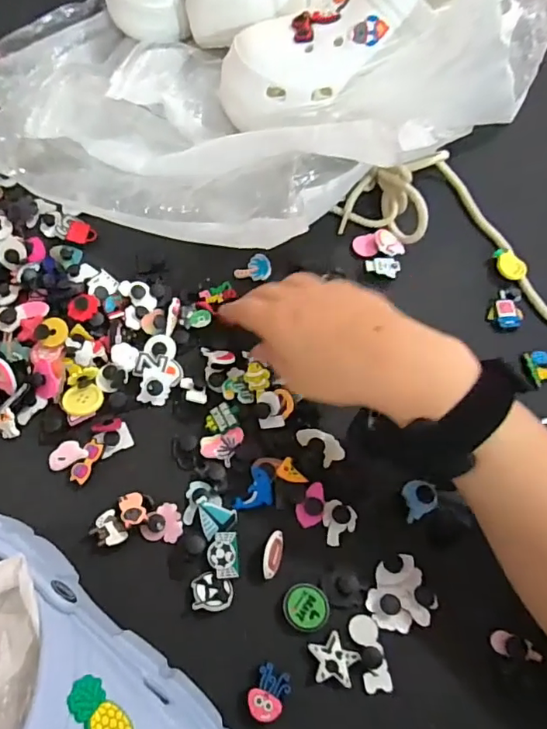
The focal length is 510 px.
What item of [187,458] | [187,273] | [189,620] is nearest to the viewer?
[189,620]

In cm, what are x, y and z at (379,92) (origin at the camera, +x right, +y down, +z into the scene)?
(7.9, -21.7, 43.9)

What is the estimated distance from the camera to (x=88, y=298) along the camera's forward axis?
379 millimetres

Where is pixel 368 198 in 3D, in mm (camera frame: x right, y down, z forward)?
(78, -143, 472)

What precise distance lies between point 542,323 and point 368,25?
0.868ft

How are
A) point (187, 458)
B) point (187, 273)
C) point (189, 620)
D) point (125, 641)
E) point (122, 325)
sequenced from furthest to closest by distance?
point (187, 273) → point (122, 325) → point (187, 458) → point (189, 620) → point (125, 641)

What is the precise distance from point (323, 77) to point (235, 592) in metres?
0.402

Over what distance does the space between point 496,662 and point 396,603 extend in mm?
64

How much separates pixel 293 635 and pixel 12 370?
26.1 centimetres

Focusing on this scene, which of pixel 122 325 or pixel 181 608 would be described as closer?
pixel 181 608

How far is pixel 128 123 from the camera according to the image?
469 mm

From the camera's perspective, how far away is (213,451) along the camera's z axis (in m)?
0.343

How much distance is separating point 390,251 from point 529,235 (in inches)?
6.94

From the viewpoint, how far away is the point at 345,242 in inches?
17.67

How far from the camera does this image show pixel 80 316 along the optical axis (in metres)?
0.376

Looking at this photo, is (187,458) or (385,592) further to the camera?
(187,458)

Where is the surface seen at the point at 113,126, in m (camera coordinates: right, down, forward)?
(-0.152, -0.219, 0.464)

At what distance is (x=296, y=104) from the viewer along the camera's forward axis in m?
0.445

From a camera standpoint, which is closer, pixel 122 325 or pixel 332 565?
pixel 332 565

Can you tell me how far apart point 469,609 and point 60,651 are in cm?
24.1

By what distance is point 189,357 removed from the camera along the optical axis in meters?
0.383

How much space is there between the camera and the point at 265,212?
36.6 centimetres

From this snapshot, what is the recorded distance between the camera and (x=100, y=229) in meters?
0.429
